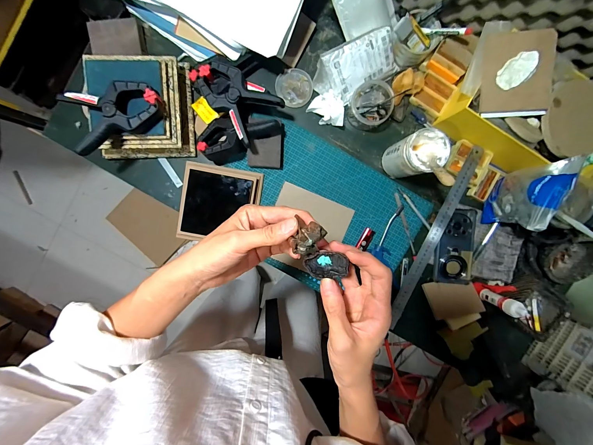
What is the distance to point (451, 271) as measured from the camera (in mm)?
575

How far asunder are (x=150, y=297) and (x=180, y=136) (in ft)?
1.185

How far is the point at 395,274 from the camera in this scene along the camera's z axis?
0.596m

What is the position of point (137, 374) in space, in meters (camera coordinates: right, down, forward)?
(-0.153, 0.146, 0.250)

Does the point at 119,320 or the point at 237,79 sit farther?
the point at 237,79

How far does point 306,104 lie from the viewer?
565 millimetres

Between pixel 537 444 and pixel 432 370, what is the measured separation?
48.3 centimetres

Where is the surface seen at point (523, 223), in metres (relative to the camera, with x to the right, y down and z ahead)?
(0.422, 0.001, 0.484)

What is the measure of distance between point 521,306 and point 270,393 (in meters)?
0.505

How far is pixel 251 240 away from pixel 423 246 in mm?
455

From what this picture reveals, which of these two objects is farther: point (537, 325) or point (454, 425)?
point (454, 425)

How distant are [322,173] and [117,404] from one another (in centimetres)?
49.1

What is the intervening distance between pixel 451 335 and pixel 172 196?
69.8 cm

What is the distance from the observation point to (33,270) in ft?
4.372

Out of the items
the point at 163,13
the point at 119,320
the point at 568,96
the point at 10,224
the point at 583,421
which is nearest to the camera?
the point at 119,320

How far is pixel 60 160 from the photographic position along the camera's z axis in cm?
123.6

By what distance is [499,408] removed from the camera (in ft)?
3.408

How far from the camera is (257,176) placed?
557mm

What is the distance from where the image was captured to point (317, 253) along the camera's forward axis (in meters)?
0.253

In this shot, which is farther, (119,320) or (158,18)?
(158,18)

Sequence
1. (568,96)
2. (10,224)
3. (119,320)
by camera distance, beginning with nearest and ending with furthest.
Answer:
(119,320) → (568,96) → (10,224)

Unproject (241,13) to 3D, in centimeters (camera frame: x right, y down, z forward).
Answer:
(-10.8, -41.0, 50.9)

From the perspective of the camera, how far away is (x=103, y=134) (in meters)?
0.456
